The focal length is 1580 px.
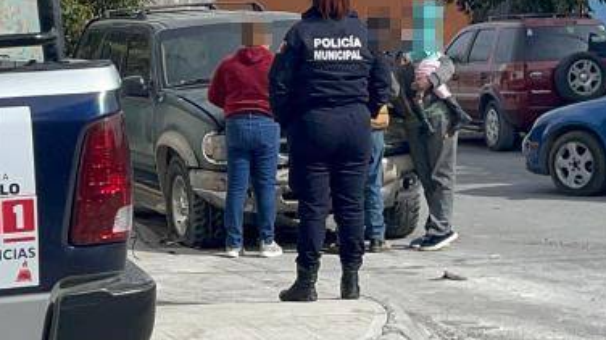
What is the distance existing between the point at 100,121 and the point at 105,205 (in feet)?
0.91

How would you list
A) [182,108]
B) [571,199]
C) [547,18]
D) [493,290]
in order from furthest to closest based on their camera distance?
[547,18]
[571,199]
[182,108]
[493,290]

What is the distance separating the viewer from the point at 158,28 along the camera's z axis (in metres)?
12.9

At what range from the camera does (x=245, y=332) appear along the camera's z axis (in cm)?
773

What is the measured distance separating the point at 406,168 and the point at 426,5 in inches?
54.3

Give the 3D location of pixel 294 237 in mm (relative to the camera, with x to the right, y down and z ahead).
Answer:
(-73, 551, 12923)

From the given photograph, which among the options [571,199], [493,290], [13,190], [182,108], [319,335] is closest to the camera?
[13,190]

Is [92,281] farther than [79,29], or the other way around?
[79,29]

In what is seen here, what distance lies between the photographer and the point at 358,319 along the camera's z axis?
8.08m

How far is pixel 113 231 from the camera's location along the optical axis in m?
5.12

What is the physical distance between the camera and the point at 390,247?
1219 centimetres

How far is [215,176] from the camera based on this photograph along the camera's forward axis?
11908 mm

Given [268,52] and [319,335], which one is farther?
[268,52]

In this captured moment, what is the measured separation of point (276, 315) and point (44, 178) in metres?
3.39

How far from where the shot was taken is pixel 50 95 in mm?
4941

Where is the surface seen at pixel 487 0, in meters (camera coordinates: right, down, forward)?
(3.12, -2.87, 27.06)

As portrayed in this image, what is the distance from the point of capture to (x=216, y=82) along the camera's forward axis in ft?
36.6

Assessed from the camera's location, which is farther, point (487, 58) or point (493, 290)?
point (487, 58)

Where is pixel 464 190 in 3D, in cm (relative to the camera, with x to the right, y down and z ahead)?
(166, 21, 1640)

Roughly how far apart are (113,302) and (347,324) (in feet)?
9.79

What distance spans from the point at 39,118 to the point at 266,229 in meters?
6.61

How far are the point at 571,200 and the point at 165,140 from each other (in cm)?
454

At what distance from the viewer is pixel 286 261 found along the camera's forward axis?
37.5 ft
